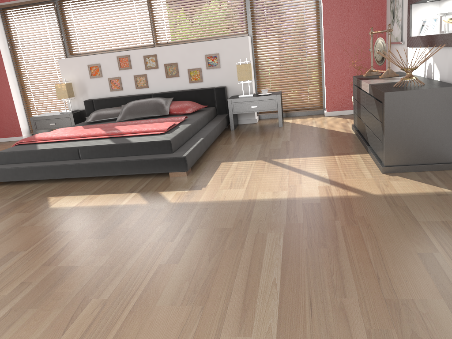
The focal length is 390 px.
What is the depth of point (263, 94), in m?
5.22
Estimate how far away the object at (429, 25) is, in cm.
383.3
